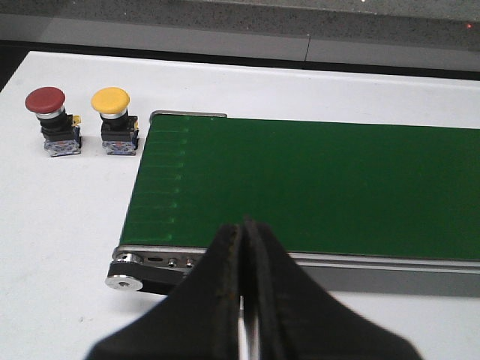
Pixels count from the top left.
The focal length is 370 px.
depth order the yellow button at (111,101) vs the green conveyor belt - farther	the yellow button
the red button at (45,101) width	4 centimetres
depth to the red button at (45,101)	37 centimetres
